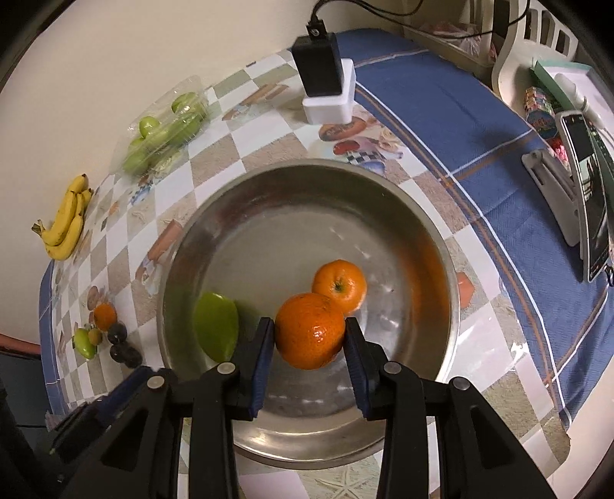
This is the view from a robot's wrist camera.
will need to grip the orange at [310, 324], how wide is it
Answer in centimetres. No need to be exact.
3 centimetres
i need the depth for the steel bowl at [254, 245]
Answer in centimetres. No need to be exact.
20 centimetres
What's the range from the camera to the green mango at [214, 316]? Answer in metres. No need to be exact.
0.16 metres
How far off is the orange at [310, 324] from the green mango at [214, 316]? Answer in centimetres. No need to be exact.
9 centimetres
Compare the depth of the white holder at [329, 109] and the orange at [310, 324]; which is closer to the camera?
the orange
